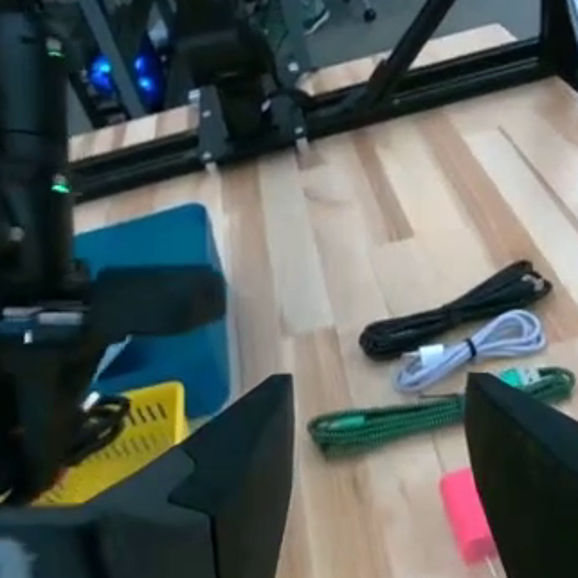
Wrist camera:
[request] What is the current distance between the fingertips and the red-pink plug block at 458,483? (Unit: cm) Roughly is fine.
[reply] 23cm
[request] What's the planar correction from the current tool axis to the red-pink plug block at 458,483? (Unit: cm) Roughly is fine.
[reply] right: 6cm, down: 15cm
